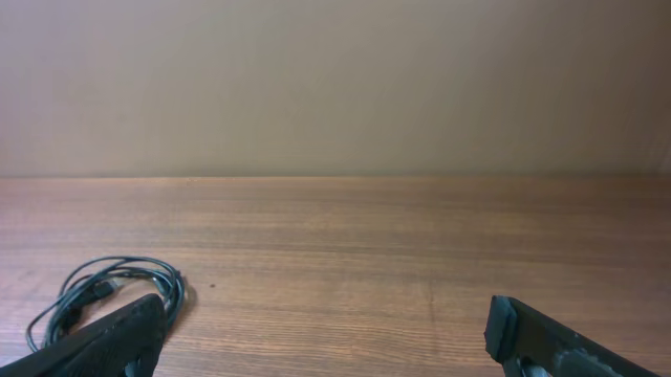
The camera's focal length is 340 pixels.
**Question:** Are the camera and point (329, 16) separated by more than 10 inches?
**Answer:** Yes.

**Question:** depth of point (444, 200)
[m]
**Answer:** 0.536 metres.

